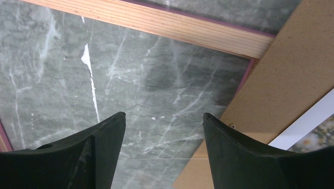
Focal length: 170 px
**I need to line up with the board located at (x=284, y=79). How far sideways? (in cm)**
Right: 9.2 cm.

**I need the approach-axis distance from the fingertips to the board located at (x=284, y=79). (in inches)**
0.4 in.

